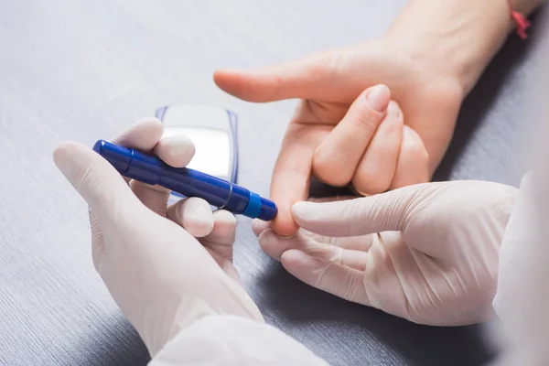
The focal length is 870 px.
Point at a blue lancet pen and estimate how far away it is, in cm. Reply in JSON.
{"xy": [187, 182], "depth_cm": 47.3}
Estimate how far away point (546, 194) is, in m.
0.340
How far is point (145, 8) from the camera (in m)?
0.642
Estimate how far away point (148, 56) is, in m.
0.612
